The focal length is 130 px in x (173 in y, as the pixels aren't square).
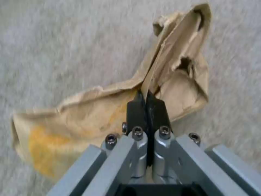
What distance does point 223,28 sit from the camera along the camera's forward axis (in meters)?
0.184

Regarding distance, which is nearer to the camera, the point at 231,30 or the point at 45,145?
the point at 45,145

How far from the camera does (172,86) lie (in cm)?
14.3

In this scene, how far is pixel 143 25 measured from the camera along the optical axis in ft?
0.600

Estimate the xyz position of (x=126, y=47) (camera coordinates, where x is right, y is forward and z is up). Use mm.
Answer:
(-6, 172, 50)

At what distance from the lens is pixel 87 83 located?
0.514 ft

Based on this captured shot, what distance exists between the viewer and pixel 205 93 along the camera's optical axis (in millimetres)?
140

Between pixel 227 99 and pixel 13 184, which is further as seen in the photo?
pixel 227 99

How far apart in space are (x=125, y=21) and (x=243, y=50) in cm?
15.9

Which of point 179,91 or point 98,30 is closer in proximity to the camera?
point 179,91

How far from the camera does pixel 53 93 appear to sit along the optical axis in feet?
0.504

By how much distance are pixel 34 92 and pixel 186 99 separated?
6.84 inches

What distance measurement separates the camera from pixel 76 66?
0.164 meters

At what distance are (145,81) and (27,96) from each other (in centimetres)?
13.6

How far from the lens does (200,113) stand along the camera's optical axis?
0.149 metres

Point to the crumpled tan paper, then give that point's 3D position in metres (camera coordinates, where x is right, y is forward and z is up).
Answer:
[109, 114], at (-0.023, 0.140, -0.013)

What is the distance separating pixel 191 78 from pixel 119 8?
125mm

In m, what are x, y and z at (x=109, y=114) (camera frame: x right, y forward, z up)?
(-0.023, 0.140, -0.013)
